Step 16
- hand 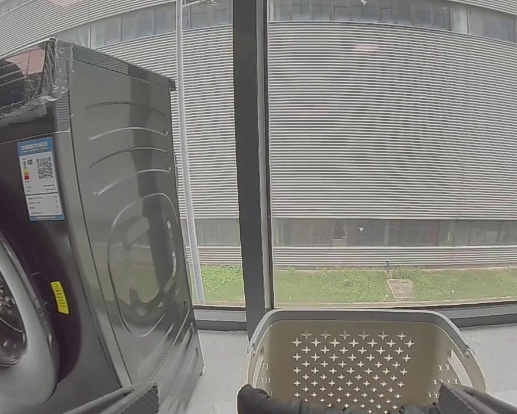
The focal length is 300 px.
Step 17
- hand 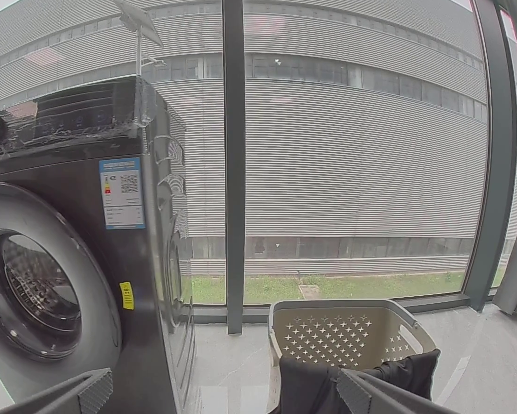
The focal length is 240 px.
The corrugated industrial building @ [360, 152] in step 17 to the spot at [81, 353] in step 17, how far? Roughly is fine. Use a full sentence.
The spot at [81, 353] in step 17 lies at a distance from the corrugated industrial building @ [360, 152] in step 17 of about 120 cm.

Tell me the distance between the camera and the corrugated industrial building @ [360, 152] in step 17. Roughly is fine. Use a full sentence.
Looking through the camera, the corrugated industrial building @ [360, 152] in step 17 is about 106 cm away.

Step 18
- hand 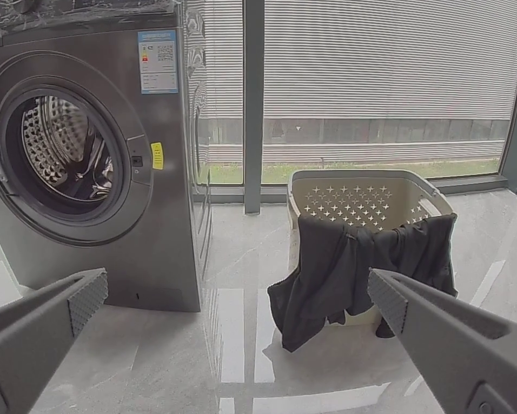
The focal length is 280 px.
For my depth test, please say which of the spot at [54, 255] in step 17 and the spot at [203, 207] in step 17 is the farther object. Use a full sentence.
Of the pair the spot at [54, 255] in step 17 and the spot at [203, 207] in step 17, the one farther out is the spot at [203, 207] in step 17.

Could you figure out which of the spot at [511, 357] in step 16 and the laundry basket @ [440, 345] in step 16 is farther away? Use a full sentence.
Of the spot at [511, 357] in step 16 and the laundry basket @ [440, 345] in step 16, the one sitting further away is the spot at [511, 357] in step 16.

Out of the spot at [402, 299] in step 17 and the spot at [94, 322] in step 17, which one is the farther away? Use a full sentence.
Checking the spot at [402, 299] in step 17 against the spot at [94, 322] in step 17, the farther from the camera turns out to be the spot at [402, 299] in step 17.

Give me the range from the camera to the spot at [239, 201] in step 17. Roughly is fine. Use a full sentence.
The spot at [239, 201] in step 17 is at a depth of 88 cm.

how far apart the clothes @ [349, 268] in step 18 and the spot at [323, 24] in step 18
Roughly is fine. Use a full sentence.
Taking depth into account, the clothes @ [349, 268] in step 18 and the spot at [323, 24] in step 18 are 91 cm apart.

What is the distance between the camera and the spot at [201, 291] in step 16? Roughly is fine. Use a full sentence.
The spot at [201, 291] in step 16 is at a depth of 113 cm.

